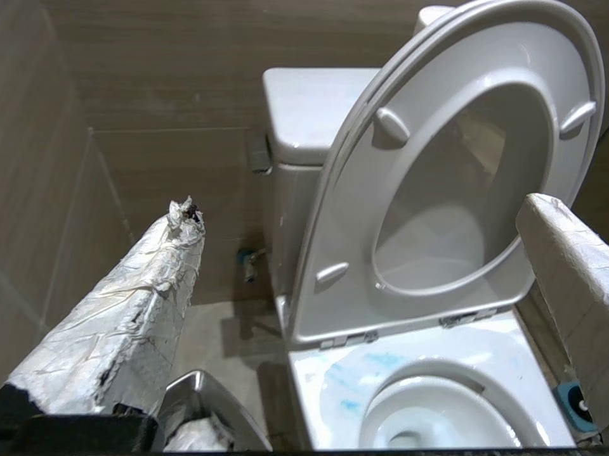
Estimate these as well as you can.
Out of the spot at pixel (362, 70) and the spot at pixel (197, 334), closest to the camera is the spot at pixel (362, 70).
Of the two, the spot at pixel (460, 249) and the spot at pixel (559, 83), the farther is the spot at pixel (460, 249).
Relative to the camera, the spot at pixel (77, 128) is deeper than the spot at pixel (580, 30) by 26.0 centimetres.
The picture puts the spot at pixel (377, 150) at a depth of 41.4 centimetres.
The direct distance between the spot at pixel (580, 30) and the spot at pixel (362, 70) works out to 27.2 centimetres.
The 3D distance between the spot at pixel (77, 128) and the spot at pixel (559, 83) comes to 64.8 centimetres.
